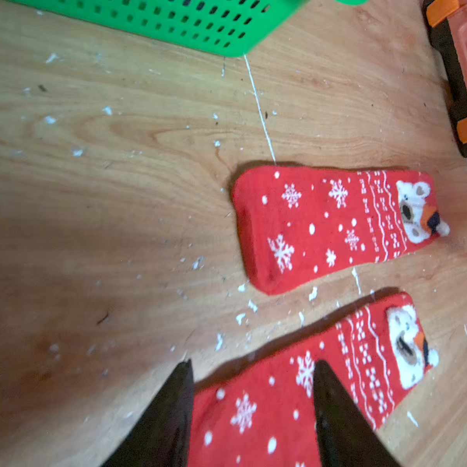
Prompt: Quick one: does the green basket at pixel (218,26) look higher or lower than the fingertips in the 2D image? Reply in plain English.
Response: The green basket at pixel (218,26) is higher in the 2D image.

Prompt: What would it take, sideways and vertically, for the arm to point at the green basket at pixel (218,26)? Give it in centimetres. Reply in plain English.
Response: Go 1.8 cm left and 11.6 cm up.

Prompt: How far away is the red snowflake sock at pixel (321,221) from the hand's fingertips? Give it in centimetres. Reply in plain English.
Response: About 13.2 cm straight-line.

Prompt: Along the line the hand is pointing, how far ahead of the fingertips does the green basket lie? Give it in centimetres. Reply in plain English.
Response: Roughly 11.9 cm.

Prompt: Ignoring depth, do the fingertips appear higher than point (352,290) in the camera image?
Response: No.

